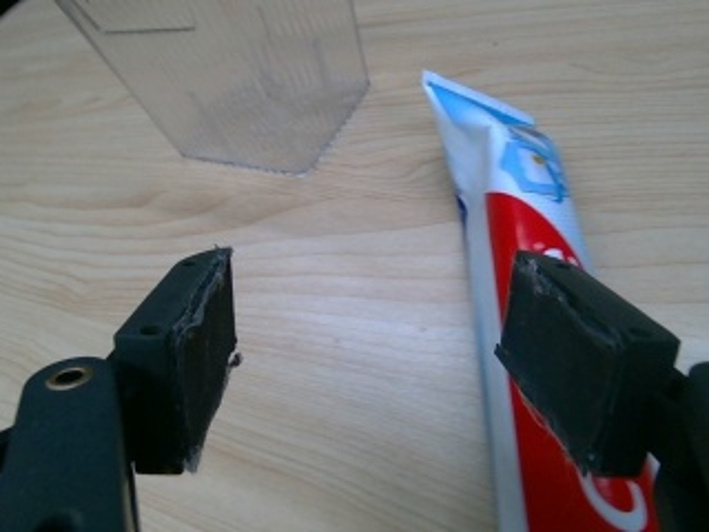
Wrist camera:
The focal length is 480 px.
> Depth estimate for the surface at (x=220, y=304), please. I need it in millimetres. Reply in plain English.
Relative to the camera, the surface at (x=220, y=304) sits at a depth of 94 millimetres.
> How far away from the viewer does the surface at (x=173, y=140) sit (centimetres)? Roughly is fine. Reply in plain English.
From the lens, the surface at (x=173, y=140) is about 27 centimetres away.
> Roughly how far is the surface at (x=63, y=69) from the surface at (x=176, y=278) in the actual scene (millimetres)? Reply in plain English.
From the surface at (x=63, y=69) to the surface at (x=176, y=278) it is 455 millimetres.
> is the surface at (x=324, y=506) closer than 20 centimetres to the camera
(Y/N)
Y
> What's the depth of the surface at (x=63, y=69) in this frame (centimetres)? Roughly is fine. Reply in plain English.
The surface at (x=63, y=69) has a depth from the camera of 43 centimetres.
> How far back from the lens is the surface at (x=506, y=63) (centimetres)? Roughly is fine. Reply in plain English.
The range from the camera to the surface at (x=506, y=63) is 26 centimetres.
